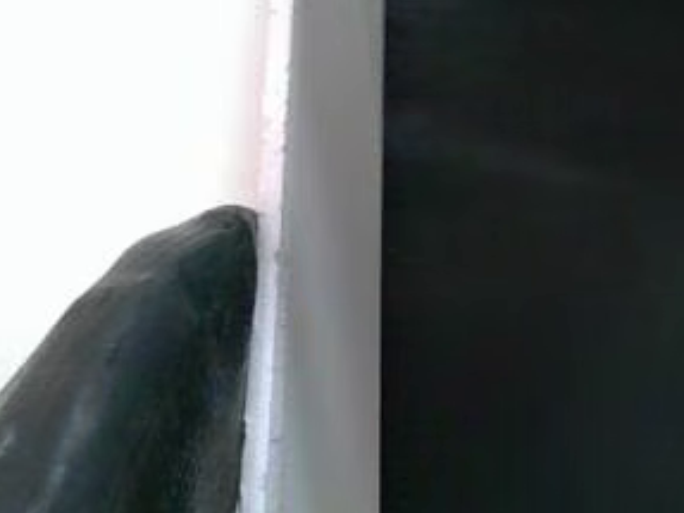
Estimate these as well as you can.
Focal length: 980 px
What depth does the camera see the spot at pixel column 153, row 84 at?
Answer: 6.7 inches
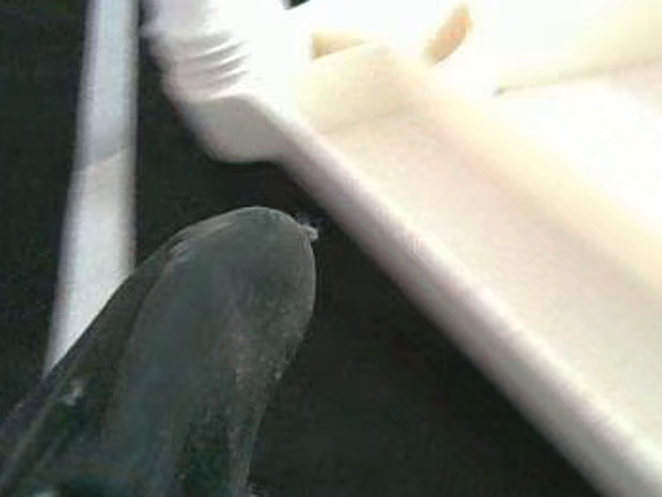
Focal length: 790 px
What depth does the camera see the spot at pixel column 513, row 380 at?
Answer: 8.1 inches
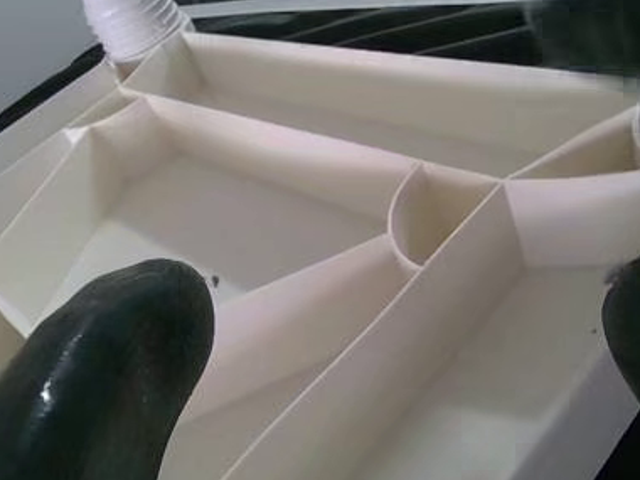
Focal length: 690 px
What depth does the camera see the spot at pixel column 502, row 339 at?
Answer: 6.8 inches
